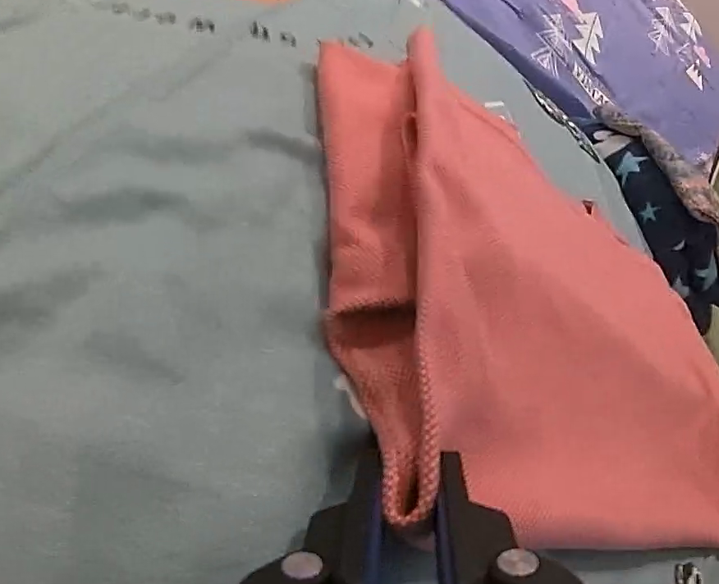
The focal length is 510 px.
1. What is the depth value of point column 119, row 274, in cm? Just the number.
11.9
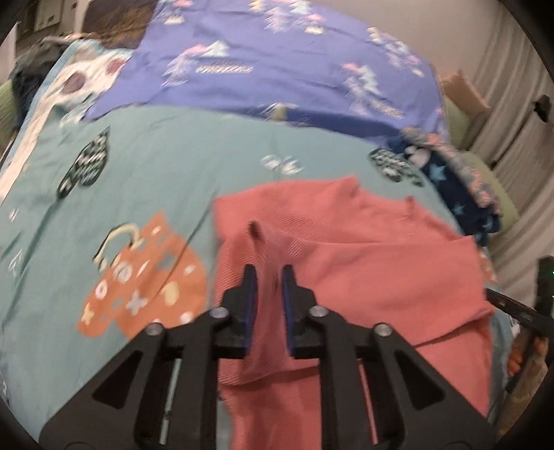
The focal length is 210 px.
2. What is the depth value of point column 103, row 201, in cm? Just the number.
22.2
